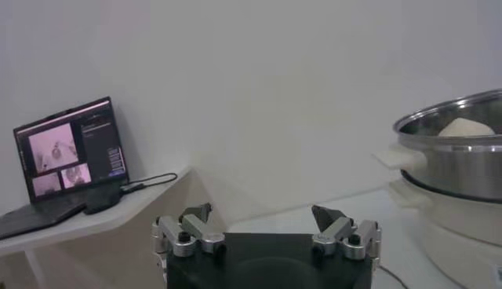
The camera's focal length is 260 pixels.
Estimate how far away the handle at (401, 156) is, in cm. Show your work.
Physical size ≈ 7.3 cm
Edges: (372, 155), (425, 157)
Apparent size = √((425 - 372)² + (157 - 155)²) = 53 px
Depth = focal length × physical size / apparent size = 260 × 7.3 / 53 = 35.8 cm
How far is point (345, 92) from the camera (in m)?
0.675
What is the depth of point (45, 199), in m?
0.796
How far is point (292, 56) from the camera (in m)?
0.678
